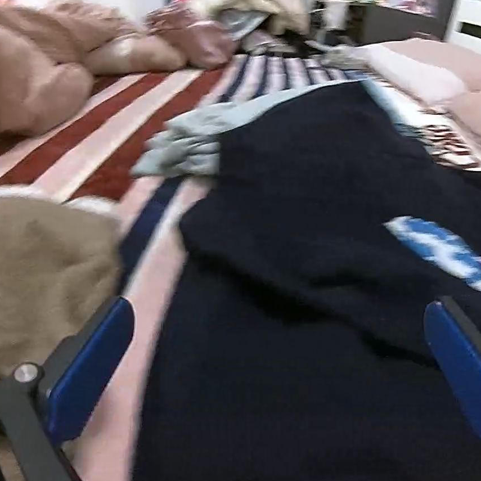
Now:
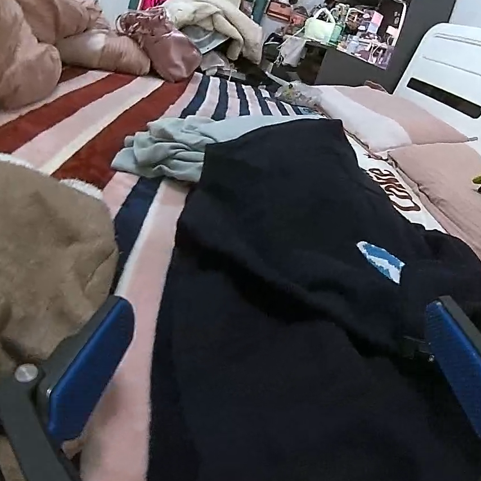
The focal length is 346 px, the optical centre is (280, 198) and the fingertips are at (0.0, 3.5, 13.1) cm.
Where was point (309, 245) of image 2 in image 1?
[329, 231]
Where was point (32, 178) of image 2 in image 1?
[33, 208]
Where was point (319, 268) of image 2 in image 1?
[334, 258]
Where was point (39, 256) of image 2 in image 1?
[35, 283]
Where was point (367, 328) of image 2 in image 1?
[384, 325]
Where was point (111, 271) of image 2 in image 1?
[109, 286]
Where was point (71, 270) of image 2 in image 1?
[63, 294]
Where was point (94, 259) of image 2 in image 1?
[90, 278]
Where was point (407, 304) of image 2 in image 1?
[443, 292]
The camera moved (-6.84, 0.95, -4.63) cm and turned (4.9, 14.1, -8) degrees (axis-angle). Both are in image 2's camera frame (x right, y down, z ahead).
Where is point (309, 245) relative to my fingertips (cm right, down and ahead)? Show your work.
In image 1: (329, 231)
Lens distortion: small
With the camera's turn undone = (329, 231) rotated by (-4.9, -14.1, 8) degrees = (236, 262)
Disparity in x = 236 - 309 = -73 px
Pixels from centre = 236 - 280 = -44 px
Depth = (focal length * move right - pixels from centre * move ahead) / disparity = (346 * (-6.84) - (-44) * (-4.63)) / (-73) = (-2366.64 - 203.72) / (-73) = -2570.36 / (-73) = 35.2 cm
Right of the camera = (x - centre x) * depth / focal length = (309 - 280) * 35.2 / 346 = 3.0 cm
Down from the camera = (y - centre y) * depth / focal length = (245 - 198) * 35.2 / 346 = 4.8 cm
From the fingertips = (right, down, depth) - fingertips = (3.0, 4.8, 35.2) - (0.0, 3.5, 13.1) = (3.0, 1.3, 22.1) cm
Would the fingertips close on that exact spot? no
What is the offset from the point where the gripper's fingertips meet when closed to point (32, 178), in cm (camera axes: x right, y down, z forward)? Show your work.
In image 1: (33, 208)
Lens distortion: too large to triangulate
Estimated depth ~ 23.6 cm
Right of the camera ~ -20.8 cm
Down from the camera ~ -1.7 cm
From the fingertips = (right, down, depth) - fingertips = (-20.8, -1.7, 23.6) - (0.0, 3.5, 13.1) = (-20.8, -5.2, 10.5) cm
Would the fingertips close on that exact spot? no
